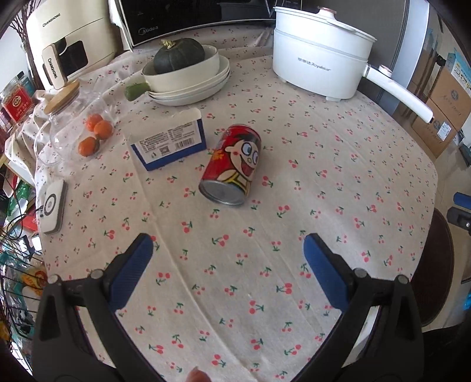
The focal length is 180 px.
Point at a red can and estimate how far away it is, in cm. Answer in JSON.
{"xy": [228, 177], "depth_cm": 16.8}
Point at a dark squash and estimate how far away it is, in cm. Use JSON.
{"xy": [180, 53], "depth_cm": 24.5}
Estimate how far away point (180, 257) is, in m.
0.18
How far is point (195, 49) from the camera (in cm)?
25.4
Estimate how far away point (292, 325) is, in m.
0.13
